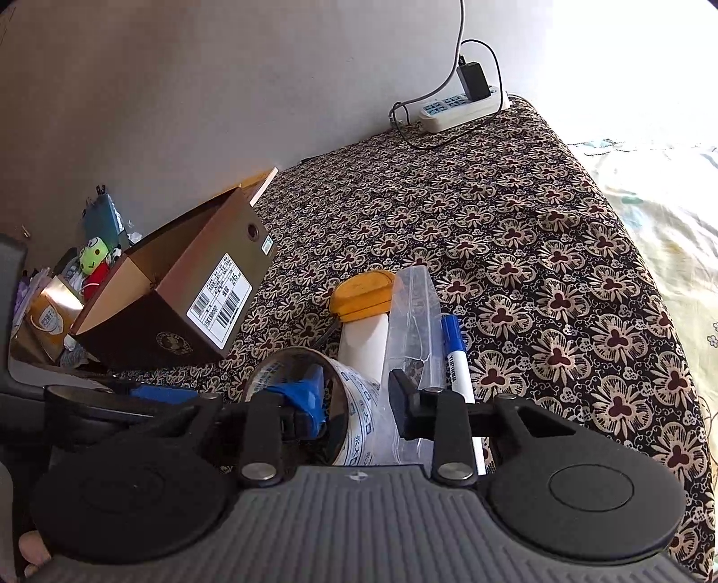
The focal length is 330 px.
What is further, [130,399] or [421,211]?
[421,211]

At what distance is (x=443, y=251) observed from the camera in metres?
0.317

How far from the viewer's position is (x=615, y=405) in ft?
0.501

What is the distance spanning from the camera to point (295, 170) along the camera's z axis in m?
0.718

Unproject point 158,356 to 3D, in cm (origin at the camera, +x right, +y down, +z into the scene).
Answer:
(-25.2, 7.8, 35.8)

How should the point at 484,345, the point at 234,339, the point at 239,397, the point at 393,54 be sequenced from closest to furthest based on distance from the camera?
1. the point at 484,345
2. the point at 239,397
3. the point at 234,339
4. the point at 393,54

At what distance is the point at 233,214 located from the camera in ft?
1.272

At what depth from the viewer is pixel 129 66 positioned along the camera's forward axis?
0.560 meters

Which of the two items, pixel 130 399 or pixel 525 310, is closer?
pixel 130 399

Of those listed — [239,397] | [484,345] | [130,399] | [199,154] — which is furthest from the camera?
[199,154]

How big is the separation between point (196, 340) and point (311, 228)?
23.6 centimetres

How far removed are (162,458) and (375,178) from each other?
49.7 cm

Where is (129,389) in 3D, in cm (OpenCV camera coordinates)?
(-14.7, 6.0, 16.9)

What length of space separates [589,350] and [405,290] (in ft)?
0.455

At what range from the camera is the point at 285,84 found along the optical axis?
1.990ft

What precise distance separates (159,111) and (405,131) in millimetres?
638

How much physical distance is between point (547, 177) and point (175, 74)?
0.819 metres

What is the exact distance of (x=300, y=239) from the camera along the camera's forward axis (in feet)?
1.523

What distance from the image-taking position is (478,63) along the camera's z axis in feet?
1.449

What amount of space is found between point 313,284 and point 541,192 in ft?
0.900

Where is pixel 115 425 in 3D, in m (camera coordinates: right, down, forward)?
(-0.087, 0.047, 0.089)

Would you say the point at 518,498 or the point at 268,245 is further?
the point at 268,245

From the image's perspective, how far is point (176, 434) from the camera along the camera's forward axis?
7.0 cm
